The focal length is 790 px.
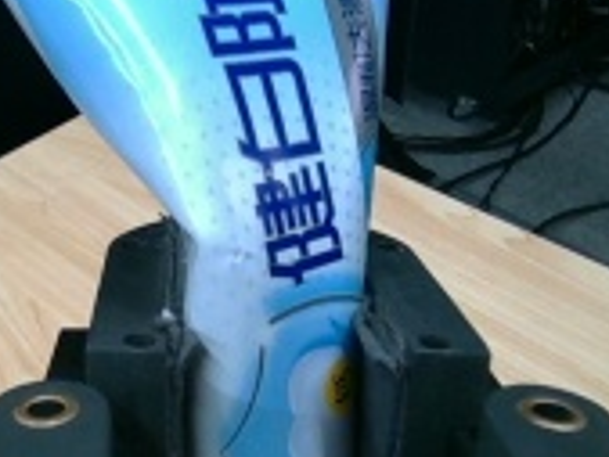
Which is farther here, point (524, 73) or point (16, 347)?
point (524, 73)

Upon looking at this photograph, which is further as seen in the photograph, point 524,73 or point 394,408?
point 524,73

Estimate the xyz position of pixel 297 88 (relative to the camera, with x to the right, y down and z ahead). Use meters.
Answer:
(-0.001, -0.015, 0.085)

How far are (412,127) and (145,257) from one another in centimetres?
170.9

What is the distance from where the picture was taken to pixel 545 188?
1600 millimetres

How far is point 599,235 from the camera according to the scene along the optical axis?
149.1cm

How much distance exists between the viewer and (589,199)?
156.8cm

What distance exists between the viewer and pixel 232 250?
3.22 inches

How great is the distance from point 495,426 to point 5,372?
37.9 centimetres

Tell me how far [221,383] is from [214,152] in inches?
0.96

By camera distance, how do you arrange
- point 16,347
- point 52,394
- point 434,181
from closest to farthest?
1. point 52,394
2. point 16,347
3. point 434,181

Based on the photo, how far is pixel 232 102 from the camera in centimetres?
8.2

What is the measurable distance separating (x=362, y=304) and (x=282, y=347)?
0.037 ft

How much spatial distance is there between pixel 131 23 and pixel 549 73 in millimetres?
1769

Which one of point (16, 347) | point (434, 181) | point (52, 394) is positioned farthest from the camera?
point (434, 181)

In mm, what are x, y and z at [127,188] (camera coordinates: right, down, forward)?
(-122, -27, 529)

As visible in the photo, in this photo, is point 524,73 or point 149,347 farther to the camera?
point 524,73

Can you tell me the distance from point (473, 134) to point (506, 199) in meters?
0.21

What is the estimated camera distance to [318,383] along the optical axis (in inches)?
3.36

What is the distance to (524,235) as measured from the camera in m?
0.48

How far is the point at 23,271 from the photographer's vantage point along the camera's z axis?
18.34 inches

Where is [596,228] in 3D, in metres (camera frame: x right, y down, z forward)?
(0.520, 0.002, 1.509)

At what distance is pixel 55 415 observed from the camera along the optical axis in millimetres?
69
